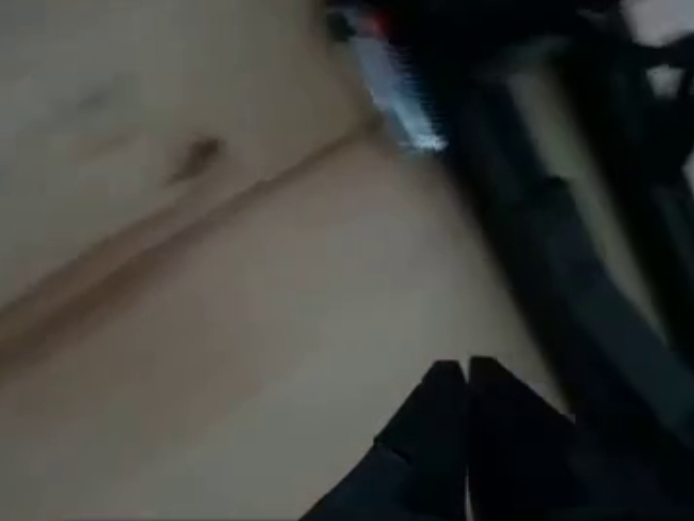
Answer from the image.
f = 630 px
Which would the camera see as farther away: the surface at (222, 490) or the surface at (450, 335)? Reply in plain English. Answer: Looks like the surface at (450, 335).
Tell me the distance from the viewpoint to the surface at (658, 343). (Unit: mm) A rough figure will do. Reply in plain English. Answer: Approximately 178 mm.
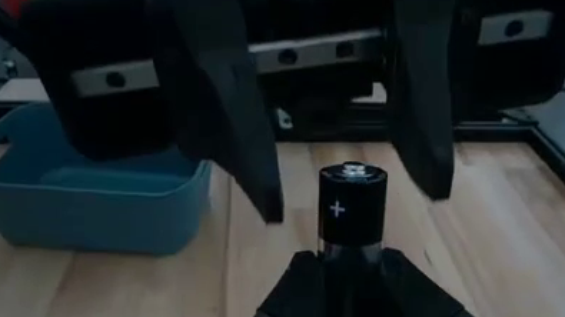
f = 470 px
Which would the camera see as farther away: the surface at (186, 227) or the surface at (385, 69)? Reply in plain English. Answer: Looks like the surface at (186, 227).
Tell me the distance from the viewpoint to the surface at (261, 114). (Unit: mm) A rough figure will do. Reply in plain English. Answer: Approximately 117 mm.
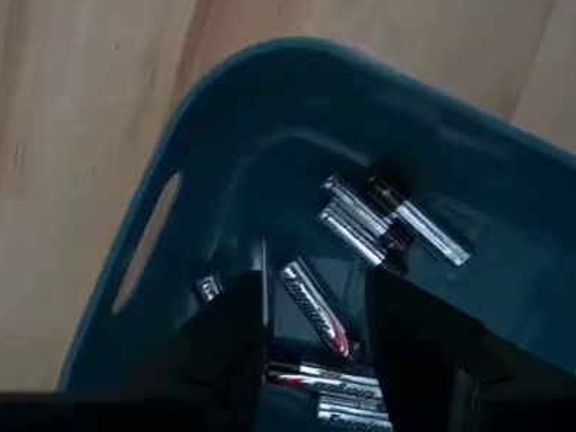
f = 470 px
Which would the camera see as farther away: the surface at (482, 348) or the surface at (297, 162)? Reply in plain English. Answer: Looks like the surface at (297, 162).
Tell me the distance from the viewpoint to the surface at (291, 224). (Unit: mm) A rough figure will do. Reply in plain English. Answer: Approximately 200 mm.
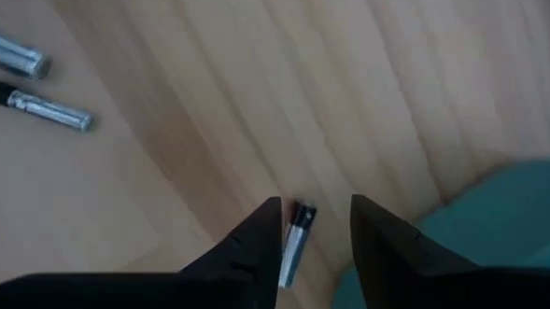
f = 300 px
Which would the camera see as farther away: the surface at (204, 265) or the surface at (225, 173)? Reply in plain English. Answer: Looks like the surface at (225, 173).
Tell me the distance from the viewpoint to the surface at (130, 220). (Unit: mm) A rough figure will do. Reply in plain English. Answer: Approximately 160 mm.
